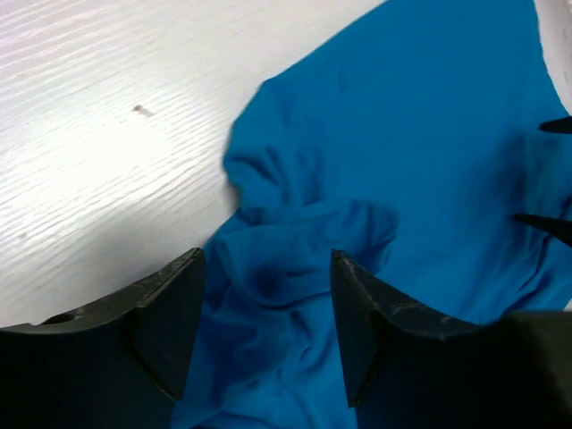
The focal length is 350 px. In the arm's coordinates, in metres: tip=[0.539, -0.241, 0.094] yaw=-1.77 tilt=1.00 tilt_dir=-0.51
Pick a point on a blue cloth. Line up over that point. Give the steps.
Blue cloth: pixel (394, 151)
Spot straight below the gripper: (236, 252)
Offset right in the picture ≈ 0.134 m
Offset up in the picture ≈ 0.073 m
Picture right, in the arm's axes = (cos(yaw), sin(yaw)) = (cos(-1.77), sin(-1.77)) = (-0.198, -0.980)
Picture up, in the arm's axes = (-sin(yaw), cos(yaw)) = (0.980, -0.198)
Move = offset right · picture right + offset up · picture up = 0.134 · (-0.198, -0.980) + 0.073 · (0.980, -0.198) = (0.045, -0.146) m
Goal = tip + move = (0.539, -0.241) + (0.045, -0.146) = (0.584, -0.387) m
Length of the move = √(0.045² + (-0.146)²) = 0.153 m
Lined up before moving (within 0.02 m)? 0.153 ≥ 0.02, so no
